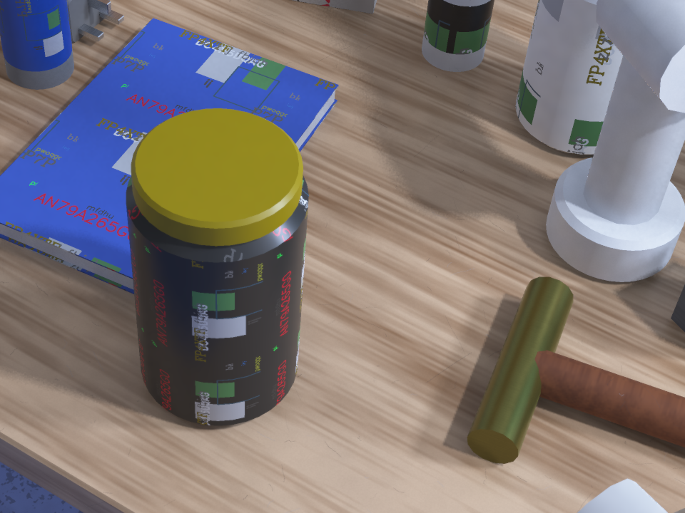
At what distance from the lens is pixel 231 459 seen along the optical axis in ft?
2.071

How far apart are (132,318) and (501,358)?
0.659 ft

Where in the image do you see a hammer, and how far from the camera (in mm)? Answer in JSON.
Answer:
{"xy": [560, 382], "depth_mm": 650}

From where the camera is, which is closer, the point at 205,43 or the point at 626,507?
the point at 626,507

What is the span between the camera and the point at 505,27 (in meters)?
0.881

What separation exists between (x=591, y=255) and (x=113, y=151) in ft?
0.944

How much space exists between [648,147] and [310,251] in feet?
0.652

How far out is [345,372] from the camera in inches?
26.47

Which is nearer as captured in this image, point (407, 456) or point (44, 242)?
point (407, 456)

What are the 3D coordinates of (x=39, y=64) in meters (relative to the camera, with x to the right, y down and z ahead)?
(-0.190, -0.121, 0.791)

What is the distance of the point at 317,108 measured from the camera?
2.594 feet

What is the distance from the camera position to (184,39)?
0.827 m

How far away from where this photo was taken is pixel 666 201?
725 millimetres

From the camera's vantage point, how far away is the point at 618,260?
710 millimetres

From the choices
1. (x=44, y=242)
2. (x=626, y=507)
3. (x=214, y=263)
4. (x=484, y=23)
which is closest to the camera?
(x=626, y=507)

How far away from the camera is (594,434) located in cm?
65.6

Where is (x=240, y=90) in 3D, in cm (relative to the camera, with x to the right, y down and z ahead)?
(-6.4, -10.5, 79.7)

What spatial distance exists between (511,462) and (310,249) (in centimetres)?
17.5
